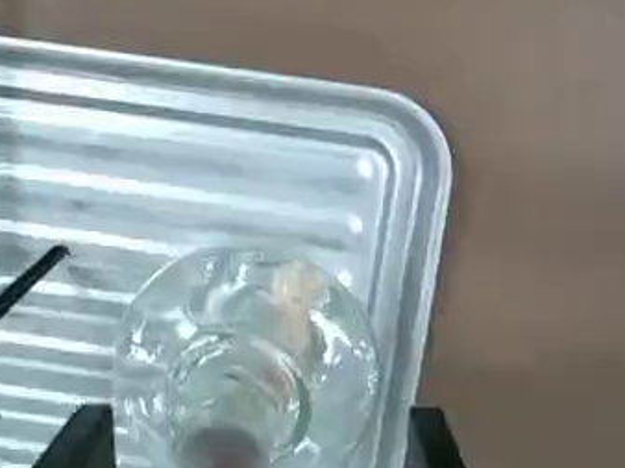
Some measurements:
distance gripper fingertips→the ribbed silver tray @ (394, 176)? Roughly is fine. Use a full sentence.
The Euclidean distance from the gripper fingertips to the ribbed silver tray @ (394, 176) is 11 cm.

